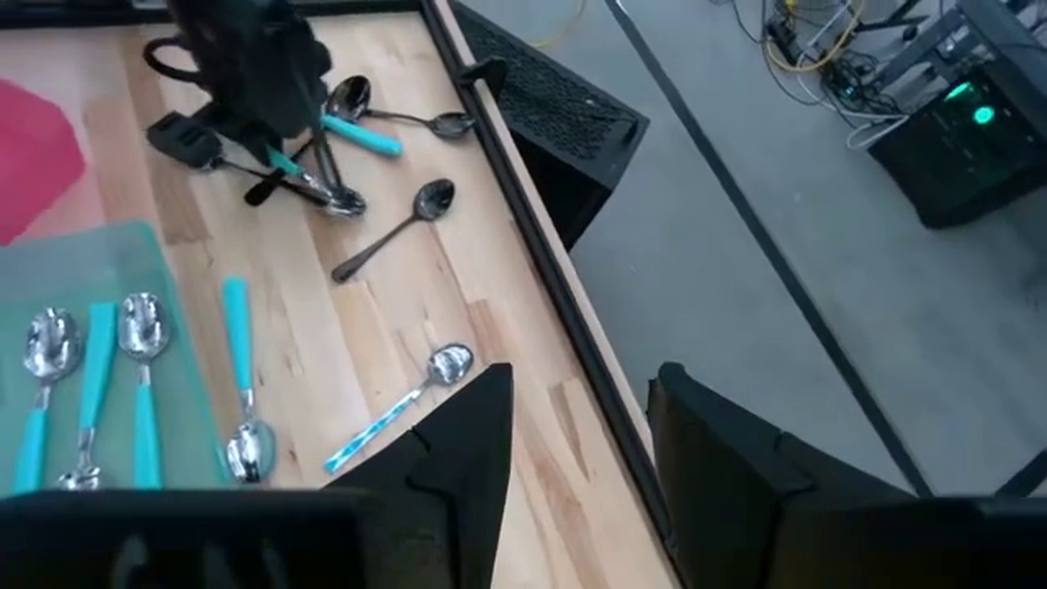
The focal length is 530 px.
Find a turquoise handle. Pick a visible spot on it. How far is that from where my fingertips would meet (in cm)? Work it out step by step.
Where the fingertips would meet: at (582, 387), depth ≈ 10.9 cm
Turquoise handle: at (234, 288), depth ≈ 50.1 cm
Forward = object depth - fingertip depth = 50.1 - 10.9 = 39.2 cm
Right of the fingertips ≈ -29.3 cm
Down from the fingertips ≈ -2.6 cm
Straight-line distance = √(forward² + right² + down²) = √(39.2² + (-29.3)² + (-2.6)²) = 49.0 cm
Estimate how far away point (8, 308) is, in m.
0.447
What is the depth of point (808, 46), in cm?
241.6
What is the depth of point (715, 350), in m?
1.656
